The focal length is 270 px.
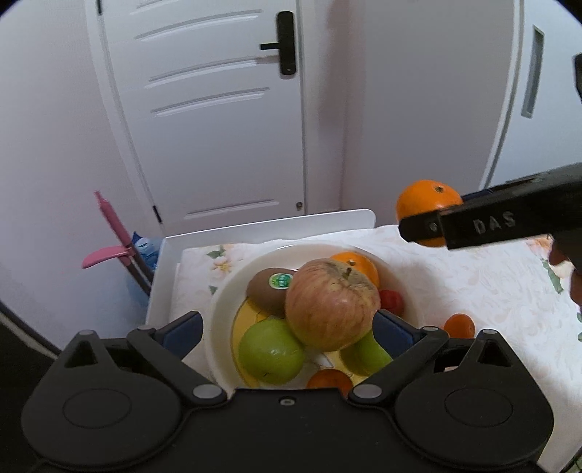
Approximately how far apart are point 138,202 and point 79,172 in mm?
483

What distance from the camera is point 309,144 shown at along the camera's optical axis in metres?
1.151

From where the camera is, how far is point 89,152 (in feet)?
2.426

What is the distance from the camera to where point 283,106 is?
1.006 m

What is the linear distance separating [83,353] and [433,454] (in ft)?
0.355

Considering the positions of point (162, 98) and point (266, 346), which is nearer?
point (266, 346)

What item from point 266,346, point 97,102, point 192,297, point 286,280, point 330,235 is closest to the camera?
point 266,346

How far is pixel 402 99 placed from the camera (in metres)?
0.623

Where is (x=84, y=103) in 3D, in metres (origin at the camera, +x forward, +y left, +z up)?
(0.663, 0.738, 0.537)

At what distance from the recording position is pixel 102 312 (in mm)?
748

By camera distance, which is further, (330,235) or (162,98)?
(162,98)

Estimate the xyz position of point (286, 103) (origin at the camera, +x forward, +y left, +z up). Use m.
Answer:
(1.000, 0.006, 0.608)

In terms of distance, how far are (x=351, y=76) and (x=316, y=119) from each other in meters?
0.248

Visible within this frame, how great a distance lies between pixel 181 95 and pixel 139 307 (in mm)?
906

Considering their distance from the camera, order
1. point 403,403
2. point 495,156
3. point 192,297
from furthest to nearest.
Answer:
point 495,156
point 192,297
point 403,403

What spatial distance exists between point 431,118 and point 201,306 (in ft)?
2.070

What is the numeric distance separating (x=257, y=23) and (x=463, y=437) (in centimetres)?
113.8

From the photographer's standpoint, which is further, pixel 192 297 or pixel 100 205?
pixel 100 205

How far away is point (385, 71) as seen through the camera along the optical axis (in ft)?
2.143

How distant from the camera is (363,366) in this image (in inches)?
7.91

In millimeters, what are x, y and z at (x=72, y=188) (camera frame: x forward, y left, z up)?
(650, 689, 204)

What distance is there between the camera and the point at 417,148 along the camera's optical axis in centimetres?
62.6

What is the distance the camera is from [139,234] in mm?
1157
